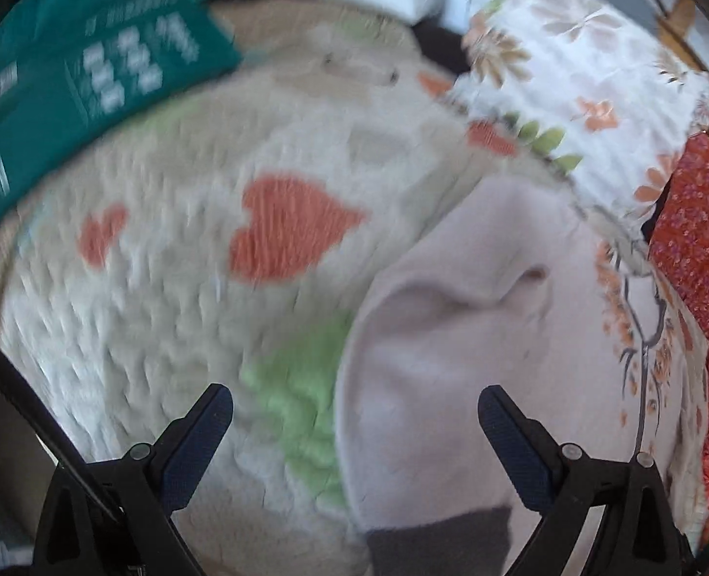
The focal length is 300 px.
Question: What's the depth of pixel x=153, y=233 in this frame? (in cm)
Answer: 15.7 cm

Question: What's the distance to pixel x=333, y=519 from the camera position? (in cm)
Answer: 11.7 cm

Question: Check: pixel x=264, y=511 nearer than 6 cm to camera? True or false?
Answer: false

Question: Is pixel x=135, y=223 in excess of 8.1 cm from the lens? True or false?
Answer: true

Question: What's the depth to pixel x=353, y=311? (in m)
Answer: 0.172 m

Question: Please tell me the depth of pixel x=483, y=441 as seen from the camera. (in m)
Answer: 0.154 m

